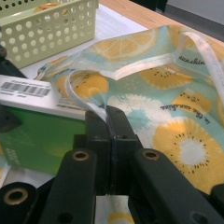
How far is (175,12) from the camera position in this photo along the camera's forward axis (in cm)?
174.1

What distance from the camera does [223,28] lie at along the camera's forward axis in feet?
5.077

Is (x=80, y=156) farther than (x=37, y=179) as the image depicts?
No

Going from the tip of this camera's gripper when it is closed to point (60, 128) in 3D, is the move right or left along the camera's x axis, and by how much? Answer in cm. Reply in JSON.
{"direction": "left", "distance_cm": 2.9}

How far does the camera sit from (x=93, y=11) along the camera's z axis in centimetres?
33.9

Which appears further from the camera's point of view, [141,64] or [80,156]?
[141,64]

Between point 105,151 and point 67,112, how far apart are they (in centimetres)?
4.9

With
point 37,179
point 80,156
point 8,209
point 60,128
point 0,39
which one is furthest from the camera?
point 0,39

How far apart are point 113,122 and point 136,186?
3.0 cm

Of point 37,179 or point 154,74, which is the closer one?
point 154,74

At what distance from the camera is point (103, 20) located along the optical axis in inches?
17.02

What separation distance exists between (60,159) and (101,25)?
1.085 ft

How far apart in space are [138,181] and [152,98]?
0.414ft

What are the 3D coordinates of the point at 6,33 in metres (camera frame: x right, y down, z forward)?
(-0.146, -0.109, 0.262)

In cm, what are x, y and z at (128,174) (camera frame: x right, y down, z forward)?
(0.6, 2.4, 7.9)

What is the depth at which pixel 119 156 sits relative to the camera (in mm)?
79

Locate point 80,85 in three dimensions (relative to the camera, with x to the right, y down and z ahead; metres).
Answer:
(-0.021, -0.017, 0.131)

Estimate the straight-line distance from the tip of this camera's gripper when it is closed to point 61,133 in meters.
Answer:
0.045

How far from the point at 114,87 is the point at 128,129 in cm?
9.0

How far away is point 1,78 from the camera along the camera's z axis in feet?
0.489

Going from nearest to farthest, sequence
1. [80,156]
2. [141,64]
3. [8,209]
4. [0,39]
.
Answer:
[8,209]
[80,156]
[141,64]
[0,39]

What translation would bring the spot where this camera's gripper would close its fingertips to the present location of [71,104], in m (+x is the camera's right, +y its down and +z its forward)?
(-0.019, -0.011, 0.014)

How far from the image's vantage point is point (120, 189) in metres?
0.080

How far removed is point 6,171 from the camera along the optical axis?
19.4 cm

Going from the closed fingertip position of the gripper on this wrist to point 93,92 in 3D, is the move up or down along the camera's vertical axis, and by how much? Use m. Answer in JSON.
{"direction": "up", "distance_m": 0.019}

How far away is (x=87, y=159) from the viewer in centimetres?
6.8

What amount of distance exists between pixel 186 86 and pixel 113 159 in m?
0.133
